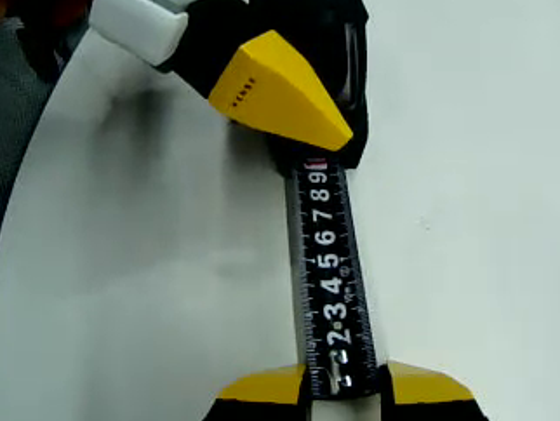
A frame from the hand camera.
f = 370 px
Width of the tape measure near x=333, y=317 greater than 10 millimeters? yep
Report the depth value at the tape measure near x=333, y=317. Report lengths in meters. 0.120 meters
